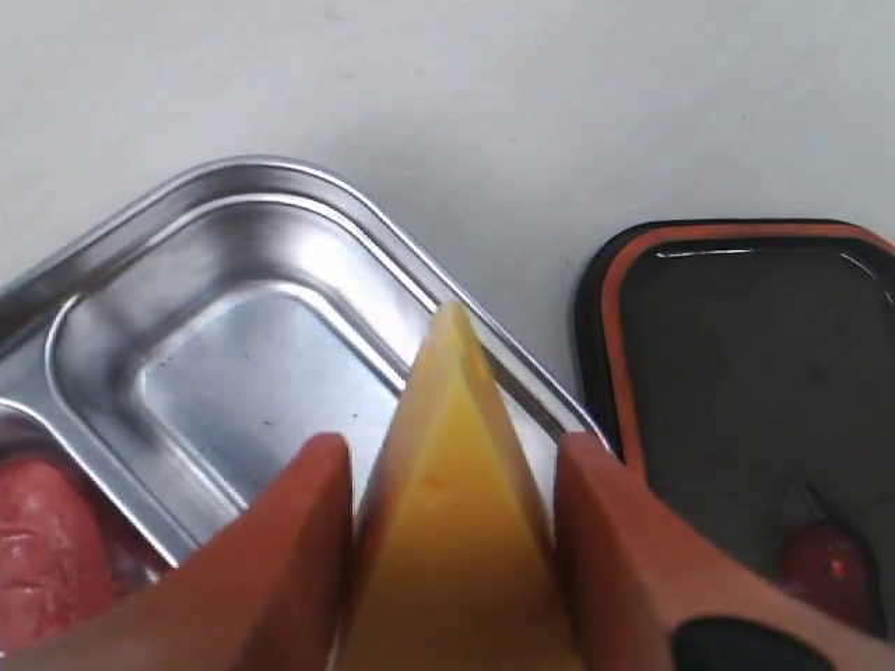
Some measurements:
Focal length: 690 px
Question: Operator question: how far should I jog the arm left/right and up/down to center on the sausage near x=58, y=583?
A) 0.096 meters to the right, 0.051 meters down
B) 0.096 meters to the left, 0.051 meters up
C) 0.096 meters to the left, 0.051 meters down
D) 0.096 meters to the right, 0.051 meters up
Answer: C) 0.096 meters to the left, 0.051 meters down

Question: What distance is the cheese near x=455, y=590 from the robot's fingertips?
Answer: 0.023 meters

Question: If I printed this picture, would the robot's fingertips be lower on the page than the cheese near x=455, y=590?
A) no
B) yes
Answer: A) no

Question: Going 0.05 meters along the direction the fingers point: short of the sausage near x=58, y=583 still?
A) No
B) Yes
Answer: A) No

